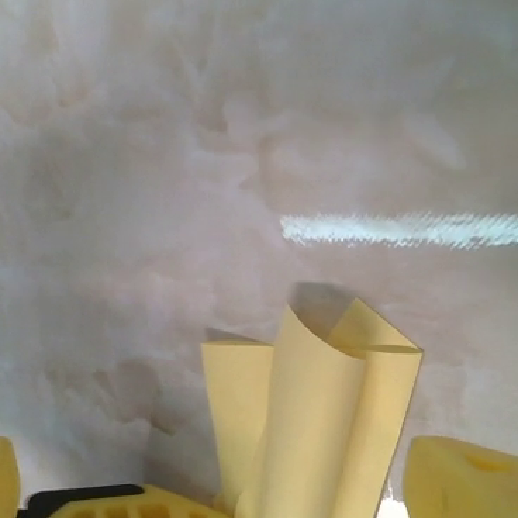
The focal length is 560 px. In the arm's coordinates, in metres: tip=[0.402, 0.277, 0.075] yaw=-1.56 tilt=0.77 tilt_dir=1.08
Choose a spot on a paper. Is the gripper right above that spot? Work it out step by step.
Paper: pixel (310, 408)
Spot straight below the gripper: (379, 365)
Gap right in the image ≈ -0.020 m
Gap up in the image ≈ -0.018 m
Image right, in the arm's axes = (cos(yaw), sin(yaw)) = (cos(-1.56), sin(-1.56)) = (0.011, -1.000)
Image up, in the arm's axes = (-sin(yaw), cos(yaw)) = (1.000, 0.011)
Move = gap right × image right + gap up × image up = -0.020 × (0.011, -1.000) + (-0.018) × (1.000, 0.011) = (-0.018, 0.020) m
Target = tip + move = (0.402, 0.277) + (-0.018, 0.020) = (0.384, 0.297) m
Distance to move = √((-0.018)² + 0.020²) = 0.027 m
Lined up (within 0.02 m)? 0.027 ≥ 0.02, so no
